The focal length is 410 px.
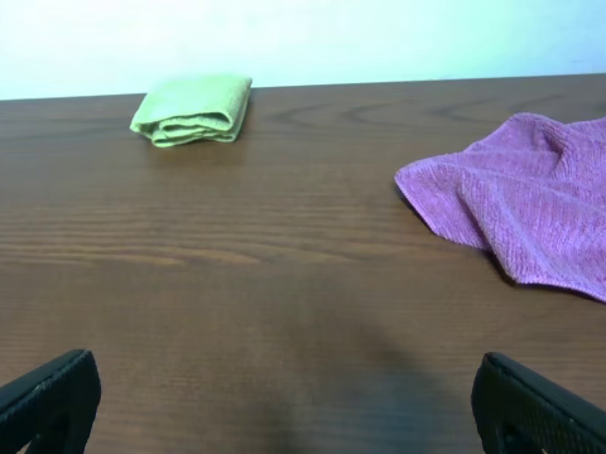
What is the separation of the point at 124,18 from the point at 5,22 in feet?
0.555

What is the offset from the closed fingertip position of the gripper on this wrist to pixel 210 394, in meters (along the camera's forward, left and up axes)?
(0.149, 0.050, -0.067)

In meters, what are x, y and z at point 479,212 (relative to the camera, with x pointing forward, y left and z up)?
(0.341, -0.143, 0.012)

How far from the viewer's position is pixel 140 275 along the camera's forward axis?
1.047 ft

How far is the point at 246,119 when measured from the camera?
51.9 cm

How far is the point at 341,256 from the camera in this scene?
1.082 feet

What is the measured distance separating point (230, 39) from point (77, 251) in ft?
1.242

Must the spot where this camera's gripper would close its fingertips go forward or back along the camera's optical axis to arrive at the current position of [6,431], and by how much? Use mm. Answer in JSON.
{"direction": "back", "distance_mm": 32}

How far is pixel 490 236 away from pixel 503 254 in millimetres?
18

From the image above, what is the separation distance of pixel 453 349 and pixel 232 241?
0.614ft

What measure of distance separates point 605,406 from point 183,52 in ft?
1.970

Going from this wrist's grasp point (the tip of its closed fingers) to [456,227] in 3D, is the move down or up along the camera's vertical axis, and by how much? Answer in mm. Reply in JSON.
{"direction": "up", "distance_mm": 33}

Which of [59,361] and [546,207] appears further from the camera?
[546,207]

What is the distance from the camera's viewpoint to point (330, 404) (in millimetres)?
239

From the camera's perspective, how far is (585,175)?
0.386 metres

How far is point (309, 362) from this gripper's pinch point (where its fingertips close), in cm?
17.2

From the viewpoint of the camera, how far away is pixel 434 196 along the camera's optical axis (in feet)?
1.199

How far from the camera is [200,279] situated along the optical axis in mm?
314

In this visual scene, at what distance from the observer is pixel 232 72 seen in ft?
1.967

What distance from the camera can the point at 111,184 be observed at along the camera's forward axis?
0.417 metres

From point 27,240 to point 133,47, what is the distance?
1.143ft

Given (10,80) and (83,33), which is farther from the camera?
(10,80)

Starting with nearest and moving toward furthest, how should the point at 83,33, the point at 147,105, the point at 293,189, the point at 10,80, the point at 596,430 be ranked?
the point at 596,430 → the point at 293,189 → the point at 147,105 → the point at 83,33 → the point at 10,80

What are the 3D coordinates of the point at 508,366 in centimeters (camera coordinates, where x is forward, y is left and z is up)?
(8.6, -4.2, -2.9)

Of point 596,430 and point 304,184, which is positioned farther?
point 304,184

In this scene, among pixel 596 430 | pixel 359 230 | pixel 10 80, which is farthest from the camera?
pixel 10 80

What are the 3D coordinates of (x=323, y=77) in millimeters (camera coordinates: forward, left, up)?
(606, -30, 220)
